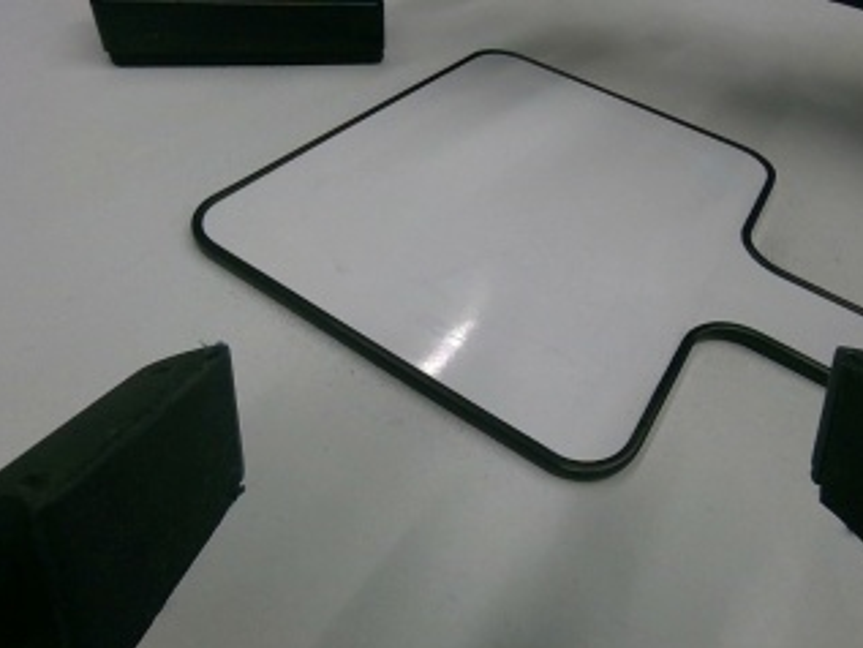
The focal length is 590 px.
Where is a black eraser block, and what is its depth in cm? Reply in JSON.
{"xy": [159, 34], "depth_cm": 25.9}
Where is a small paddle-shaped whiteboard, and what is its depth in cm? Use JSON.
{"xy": [499, 232], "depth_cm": 21.3}
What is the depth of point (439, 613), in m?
0.128
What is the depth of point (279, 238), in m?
0.197
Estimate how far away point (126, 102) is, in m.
0.245
